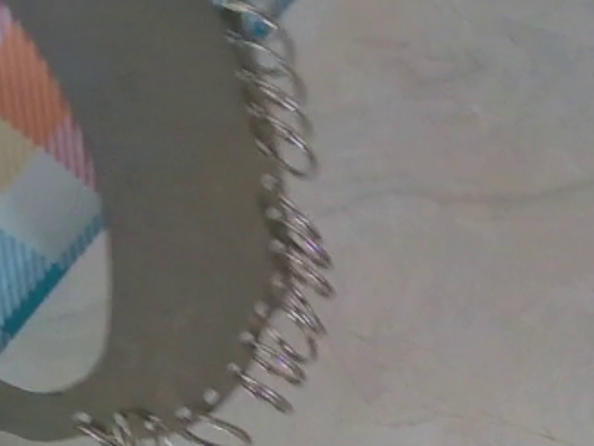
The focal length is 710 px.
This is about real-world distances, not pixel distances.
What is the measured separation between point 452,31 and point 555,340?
30.9 cm

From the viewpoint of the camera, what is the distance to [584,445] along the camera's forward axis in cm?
30.2

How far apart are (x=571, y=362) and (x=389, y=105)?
0.285 m

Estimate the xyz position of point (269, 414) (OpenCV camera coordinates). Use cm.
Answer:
(-1.6, 11.9, 43.7)

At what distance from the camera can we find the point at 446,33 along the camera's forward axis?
0.572 m

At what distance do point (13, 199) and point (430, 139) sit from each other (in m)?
0.449

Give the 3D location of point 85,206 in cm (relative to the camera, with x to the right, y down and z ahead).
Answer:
(-22.0, -1.5, 79.0)

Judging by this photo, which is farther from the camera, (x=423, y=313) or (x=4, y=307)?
(x=4, y=307)

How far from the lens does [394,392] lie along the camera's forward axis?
0.388 meters

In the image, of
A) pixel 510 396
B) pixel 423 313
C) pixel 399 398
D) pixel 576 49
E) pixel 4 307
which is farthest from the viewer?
pixel 4 307

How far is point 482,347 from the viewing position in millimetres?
369

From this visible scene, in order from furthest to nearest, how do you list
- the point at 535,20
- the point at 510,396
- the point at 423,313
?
the point at 535,20, the point at 423,313, the point at 510,396

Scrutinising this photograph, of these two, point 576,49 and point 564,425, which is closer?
point 564,425

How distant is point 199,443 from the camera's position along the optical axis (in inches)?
17.81

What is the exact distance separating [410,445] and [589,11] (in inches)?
12.72

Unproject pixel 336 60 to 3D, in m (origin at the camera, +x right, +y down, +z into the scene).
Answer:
(0.037, -0.145, 0.653)

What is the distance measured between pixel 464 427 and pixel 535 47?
0.929 ft

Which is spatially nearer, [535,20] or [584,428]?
[584,428]

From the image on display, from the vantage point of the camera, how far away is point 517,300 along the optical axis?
373 millimetres

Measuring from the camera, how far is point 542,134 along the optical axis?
438mm

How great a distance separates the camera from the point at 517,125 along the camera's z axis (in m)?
0.457

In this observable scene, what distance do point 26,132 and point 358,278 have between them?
0.428 meters

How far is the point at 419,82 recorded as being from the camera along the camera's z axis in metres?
0.554
